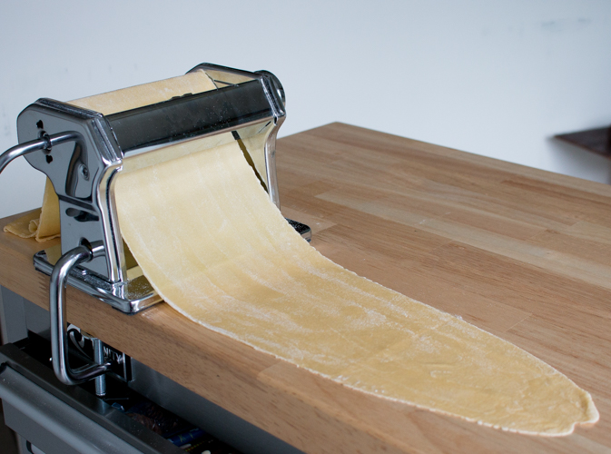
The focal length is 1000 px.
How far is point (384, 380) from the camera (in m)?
0.579
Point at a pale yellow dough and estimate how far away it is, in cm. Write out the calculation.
Pixel: (322, 302)
Edge pixels: (119, 193), (569, 429)
Size in the image = sqrt((569 - 119)**2 + (429 - 193)**2) = 508 px
Real size ~ 33.0 cm
Distance from the camera = focal length * real size / size in the image = 1000 * 33.0 / 508 = 65.0 cm
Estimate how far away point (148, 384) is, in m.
0.733
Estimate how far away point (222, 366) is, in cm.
60.5
